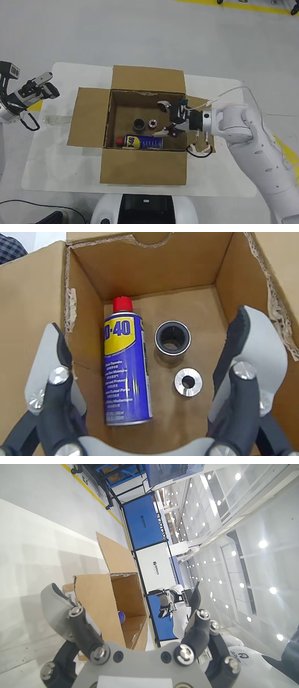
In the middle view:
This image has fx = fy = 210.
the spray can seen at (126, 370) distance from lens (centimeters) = 28.2
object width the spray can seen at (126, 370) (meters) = 0.062
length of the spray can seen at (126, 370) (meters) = 0.190
